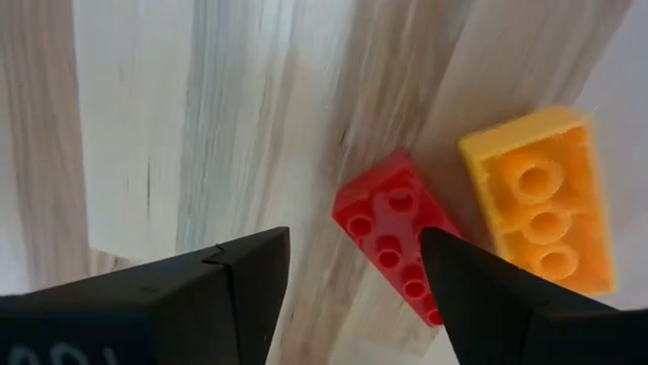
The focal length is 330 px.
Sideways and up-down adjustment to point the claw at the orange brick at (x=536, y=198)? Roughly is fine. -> 5 cm to the right / 2 cm up
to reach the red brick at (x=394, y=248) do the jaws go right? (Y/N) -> Y
